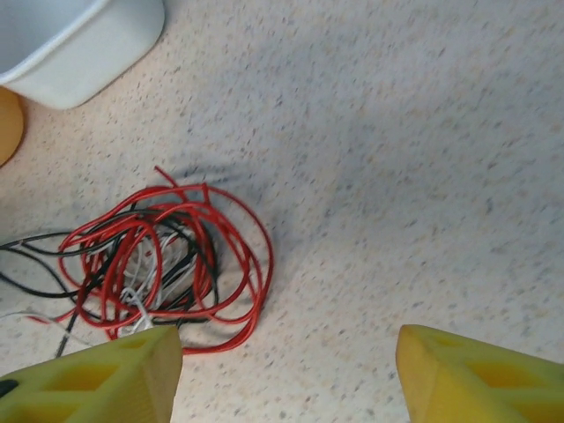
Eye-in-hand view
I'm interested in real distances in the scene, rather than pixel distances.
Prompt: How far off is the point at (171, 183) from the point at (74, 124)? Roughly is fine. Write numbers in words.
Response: Five inches.

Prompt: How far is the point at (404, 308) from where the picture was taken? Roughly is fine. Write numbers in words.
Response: Eight inches.

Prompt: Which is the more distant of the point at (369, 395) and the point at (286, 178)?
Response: The point at (286, 178).

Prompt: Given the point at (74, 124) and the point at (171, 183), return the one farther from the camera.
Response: The point at (74, 124).

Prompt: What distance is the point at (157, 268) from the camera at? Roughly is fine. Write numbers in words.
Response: Eight inches.

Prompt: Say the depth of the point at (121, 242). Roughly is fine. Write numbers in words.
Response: Nine inches.

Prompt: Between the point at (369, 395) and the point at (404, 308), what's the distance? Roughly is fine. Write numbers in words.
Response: Two inches.

